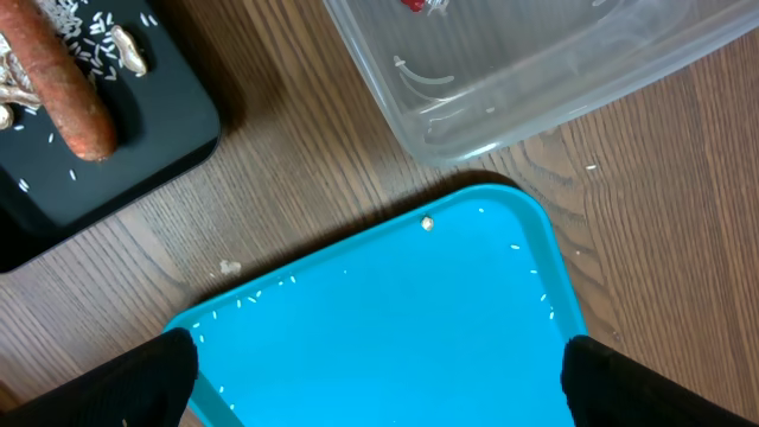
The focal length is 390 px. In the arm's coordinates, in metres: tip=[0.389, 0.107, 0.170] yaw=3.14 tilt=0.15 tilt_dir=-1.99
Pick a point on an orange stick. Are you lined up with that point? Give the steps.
Orange stick: at (71, 88)
Where the gripper would land: (366, 182)
Gap right in the picture ≈ -0.165 m
Gap up in the picture ≈ 0.062 m
Picture right, in the arm's axes = (cos(yaw), sin(yaw)) = (cos(3.14), sin(3.14)) = (-1.000, 0.002)
Picture up, in the arm's axes = (-sin(yaw), cos(yaw)) = (-0.002, -1.000)
Move = gap right × picture right + gap up × picture up = -0.165 × (-1.000, 0.002) + 0.062 × (-0.002, -1.000) = (0.165, -0.062) m
New position = tip + move = (0.389, 0.107) + (0.165, -0.062) = (0.554, 0.045) m
Distance to move = √(0.165² + (-0.062)²) = 0.176 m
Lined up (within 0.02 m)? 0.176 ≥ 0.02, so no
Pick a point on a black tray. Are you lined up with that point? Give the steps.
Black tray: at (141, 141)
Where the gripper would land: (366, 182)
Gap right in the picture ≈ -0.144 m
Gap up in the picture ≈ 0.029 m
Picture right, in the arm's axes = (cos(yaw), sin(yaw)) = (cos(3.14), sin(3.14)) = (-1.000, 0.002)
Picture up, in the arm's axes = (-sin(yaw), cos(yaw)) = (-0.002, -1.000)
Move = gap right × picture right + gap up × picture up = -0.144 × (-1.000, 0.002) + 0.029 × (-0.002, -1.000) = (0.144, -0.029) m
New position = tip + move = (0.389, 0.107) + (0.144, -0.029) = (0.533, 0.078) m
Distance to move = √(0.144² + (-0.029)²) = 0.147 m
Lined up (within 0.02 m)? 0.147 ≥ 0.02, so no
